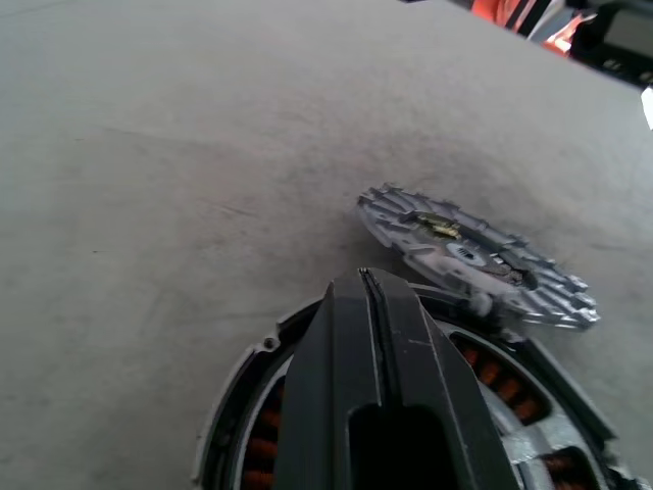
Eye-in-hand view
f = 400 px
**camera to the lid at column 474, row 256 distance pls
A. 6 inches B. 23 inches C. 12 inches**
A. 6 inches

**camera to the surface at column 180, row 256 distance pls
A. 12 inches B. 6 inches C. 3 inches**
B. 6 inches

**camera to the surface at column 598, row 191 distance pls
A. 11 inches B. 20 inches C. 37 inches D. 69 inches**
A. 11 inches

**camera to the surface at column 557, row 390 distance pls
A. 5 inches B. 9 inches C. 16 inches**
A. 5 inches

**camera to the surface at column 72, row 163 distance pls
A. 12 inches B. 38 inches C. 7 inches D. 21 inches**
C. 7 inches

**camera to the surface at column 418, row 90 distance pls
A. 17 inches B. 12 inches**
B. 12 inches

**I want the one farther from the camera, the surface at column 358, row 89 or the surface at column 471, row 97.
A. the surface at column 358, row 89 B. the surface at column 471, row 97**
B. the surface at column 471, row 97

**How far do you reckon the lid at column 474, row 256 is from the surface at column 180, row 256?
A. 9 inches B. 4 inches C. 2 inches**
B. 4 inches

